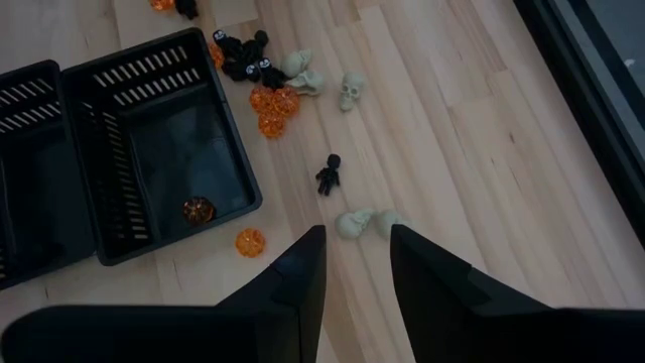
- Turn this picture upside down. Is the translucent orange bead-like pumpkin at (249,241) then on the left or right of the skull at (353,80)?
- Right
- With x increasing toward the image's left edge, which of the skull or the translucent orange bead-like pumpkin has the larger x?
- The translucent orange bead-like pumpkin
